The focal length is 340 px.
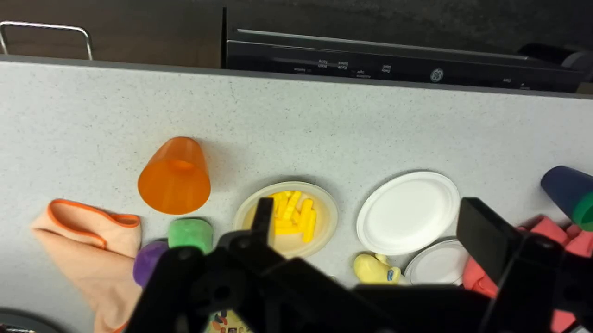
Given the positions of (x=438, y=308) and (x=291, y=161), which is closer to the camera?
(x=438, y=308)

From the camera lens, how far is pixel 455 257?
2.141 feet

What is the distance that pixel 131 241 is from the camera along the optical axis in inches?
19.64

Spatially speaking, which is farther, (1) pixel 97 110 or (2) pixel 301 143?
(2) pixel 301 143

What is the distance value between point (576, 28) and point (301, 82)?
1.437 metres

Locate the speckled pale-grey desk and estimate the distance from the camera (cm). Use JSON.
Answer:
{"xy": [348, 124], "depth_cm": 47.0}

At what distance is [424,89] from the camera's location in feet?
1.517

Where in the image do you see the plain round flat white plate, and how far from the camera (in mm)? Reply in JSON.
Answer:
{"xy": [407, 212], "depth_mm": 578}

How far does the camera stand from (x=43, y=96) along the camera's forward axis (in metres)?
0.384

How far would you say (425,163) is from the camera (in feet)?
1.742

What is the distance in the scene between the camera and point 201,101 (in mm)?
417

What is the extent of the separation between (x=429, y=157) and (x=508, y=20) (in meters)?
1.049

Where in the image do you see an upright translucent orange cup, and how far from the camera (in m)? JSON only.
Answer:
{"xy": [175, 184], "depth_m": 0.438}

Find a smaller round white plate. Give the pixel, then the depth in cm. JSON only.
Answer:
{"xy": [438, 266], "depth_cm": 66.1}

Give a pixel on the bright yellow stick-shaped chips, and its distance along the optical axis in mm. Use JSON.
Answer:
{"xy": [305, 218], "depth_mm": 525}

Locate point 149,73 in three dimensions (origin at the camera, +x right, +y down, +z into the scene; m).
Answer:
(-0.170, -0.107, 0.390)

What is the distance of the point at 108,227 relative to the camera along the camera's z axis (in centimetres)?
48.4

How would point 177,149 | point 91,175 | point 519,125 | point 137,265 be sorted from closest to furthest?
point 177,149 < point 91,175 < point 137,265 < point 519,125

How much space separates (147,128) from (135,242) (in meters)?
0.186

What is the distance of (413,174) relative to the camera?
1.711ft

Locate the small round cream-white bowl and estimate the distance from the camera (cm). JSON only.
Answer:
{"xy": [327, 222], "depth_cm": 51.2}

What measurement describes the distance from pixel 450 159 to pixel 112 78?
0.483 meters

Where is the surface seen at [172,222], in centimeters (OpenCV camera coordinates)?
(-18.2, 8.2, 49.6)
